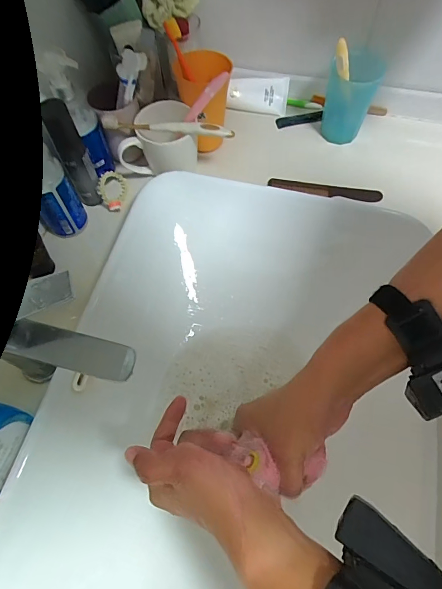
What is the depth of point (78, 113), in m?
0.49
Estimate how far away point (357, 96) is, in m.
0.56
